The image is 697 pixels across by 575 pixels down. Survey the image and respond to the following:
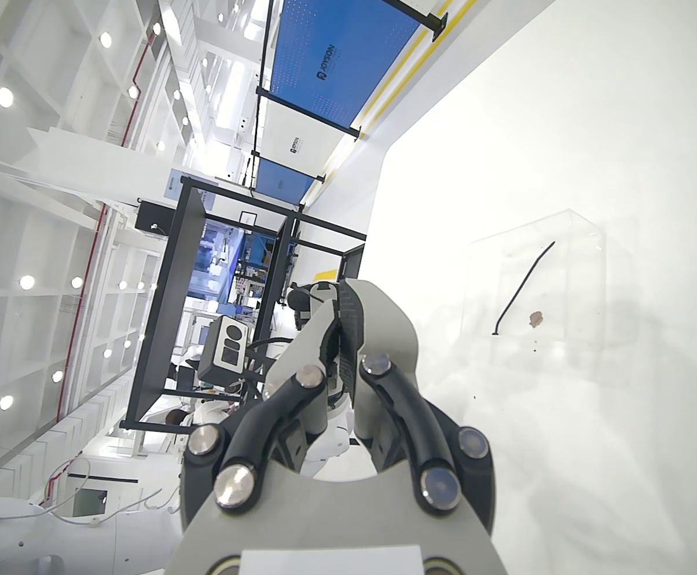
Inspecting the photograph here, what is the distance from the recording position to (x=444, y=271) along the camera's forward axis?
0.362 metres

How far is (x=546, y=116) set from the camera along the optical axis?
0.265 metres

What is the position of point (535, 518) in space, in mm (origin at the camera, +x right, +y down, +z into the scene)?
(139, 173, 194)

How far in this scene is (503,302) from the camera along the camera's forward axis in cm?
26.8

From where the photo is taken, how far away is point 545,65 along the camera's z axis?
0.276m

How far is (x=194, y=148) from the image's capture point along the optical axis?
476.9 centimetres

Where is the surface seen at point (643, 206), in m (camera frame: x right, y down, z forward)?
(0.205, -0.056, 0.178)

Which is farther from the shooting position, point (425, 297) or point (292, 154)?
point (292, 154)

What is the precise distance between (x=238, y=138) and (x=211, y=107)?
0.760 m

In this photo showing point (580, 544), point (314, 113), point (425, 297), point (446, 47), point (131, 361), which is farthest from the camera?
point (131, 361)

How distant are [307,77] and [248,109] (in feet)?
10.009

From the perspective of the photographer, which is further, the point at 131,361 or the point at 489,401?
the point at 131,361

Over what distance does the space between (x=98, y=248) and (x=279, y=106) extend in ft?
11.492

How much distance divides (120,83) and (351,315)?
529.8 centimetres

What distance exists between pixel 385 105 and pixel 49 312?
15.956 feet

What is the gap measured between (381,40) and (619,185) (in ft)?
7.825

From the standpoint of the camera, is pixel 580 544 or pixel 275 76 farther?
pixel 275 76

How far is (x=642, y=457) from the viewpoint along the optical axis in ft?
0.489

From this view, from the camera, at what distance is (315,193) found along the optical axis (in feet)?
14.022

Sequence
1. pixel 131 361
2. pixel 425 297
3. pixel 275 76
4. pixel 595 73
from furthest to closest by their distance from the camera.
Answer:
pixel 131 361
pixel 275 76
pixel 425 297
pixel 595 73

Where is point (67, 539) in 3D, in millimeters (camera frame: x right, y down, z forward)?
(-387, 345, 332)

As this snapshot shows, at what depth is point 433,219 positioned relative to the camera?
0.409 meters

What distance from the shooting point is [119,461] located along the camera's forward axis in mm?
3795
